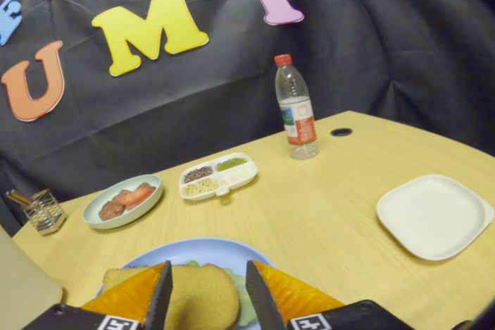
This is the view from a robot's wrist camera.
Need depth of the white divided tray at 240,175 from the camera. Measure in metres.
0.431

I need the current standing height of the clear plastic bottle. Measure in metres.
0.221

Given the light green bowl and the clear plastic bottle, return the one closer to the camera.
clear plastic bottle

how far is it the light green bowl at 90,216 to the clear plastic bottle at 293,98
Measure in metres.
0.511

